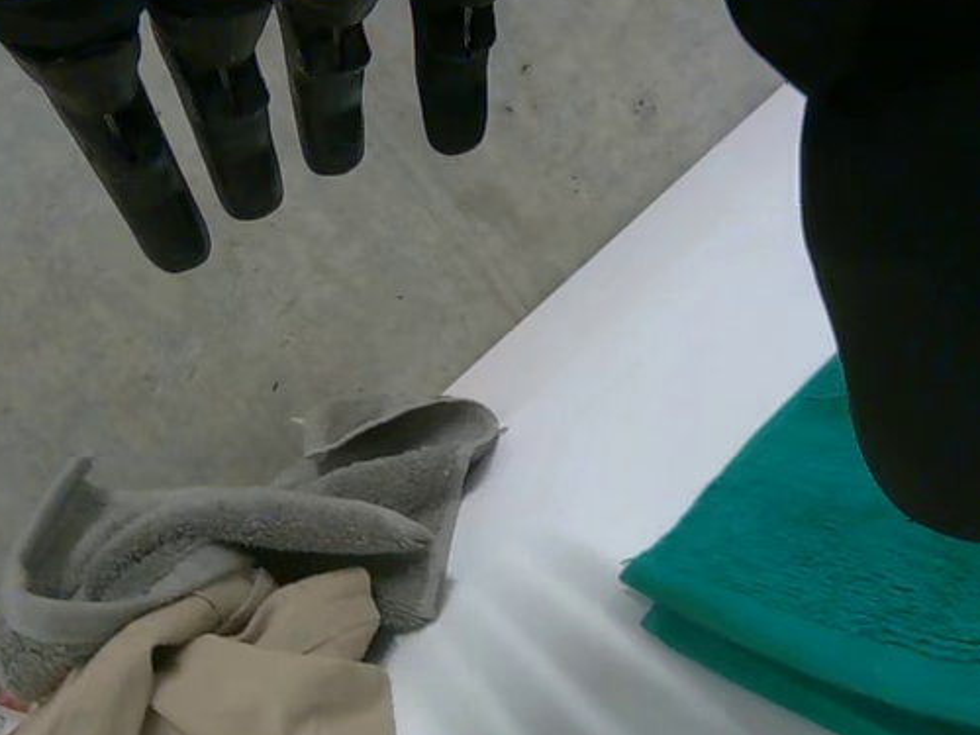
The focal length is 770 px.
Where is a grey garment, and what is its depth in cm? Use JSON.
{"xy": [206, 532], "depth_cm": 33.0}
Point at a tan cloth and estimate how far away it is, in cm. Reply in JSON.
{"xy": [232, 698], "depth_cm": 28.5}
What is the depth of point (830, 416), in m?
0.289
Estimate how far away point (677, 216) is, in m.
0.634
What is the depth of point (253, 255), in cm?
62.1
